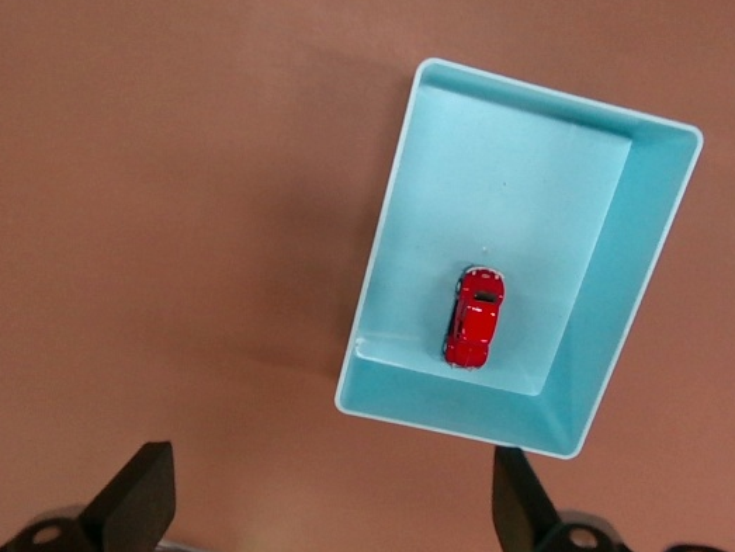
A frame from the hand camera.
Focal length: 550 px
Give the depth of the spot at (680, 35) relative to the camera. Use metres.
0.494
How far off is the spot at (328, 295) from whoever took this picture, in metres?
0.574
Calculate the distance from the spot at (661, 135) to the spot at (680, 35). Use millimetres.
112
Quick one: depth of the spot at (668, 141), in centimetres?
46.3
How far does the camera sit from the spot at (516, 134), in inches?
20.6
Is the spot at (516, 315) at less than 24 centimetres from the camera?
no
